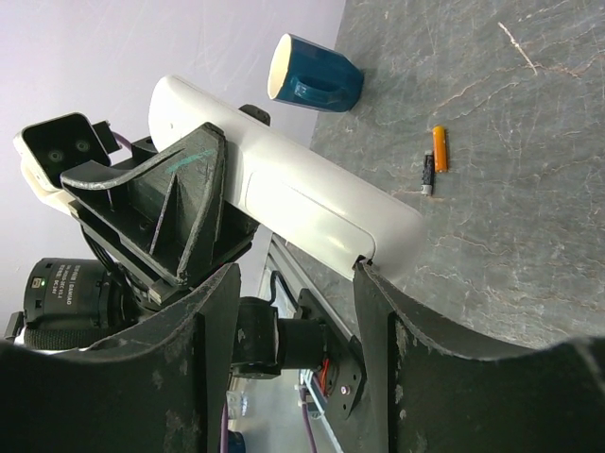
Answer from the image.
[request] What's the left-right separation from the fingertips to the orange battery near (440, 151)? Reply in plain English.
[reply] 13.0 centimeters to the right, approximately.
